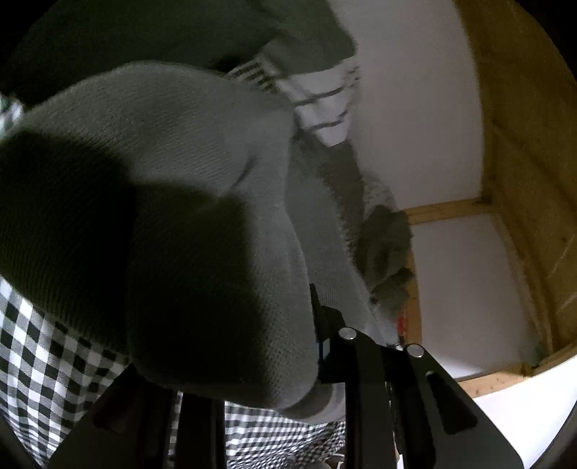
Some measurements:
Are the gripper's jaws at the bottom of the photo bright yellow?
No, they are black.

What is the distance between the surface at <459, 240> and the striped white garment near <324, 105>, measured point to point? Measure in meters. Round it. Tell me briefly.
Just about 1.27 metres.

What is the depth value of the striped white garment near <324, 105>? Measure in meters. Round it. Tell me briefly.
Looks like 0.33 metres.

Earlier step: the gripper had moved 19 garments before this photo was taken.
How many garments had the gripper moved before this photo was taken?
The gripper had moved 19 garments before this photo was taken.

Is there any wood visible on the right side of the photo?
Yes, there is.

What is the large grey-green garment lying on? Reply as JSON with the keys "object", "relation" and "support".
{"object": "large grey-green garment", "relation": "on", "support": "black and white checked cloth"}

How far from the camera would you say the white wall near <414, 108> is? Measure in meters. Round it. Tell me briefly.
Depth: 0.84 metres.

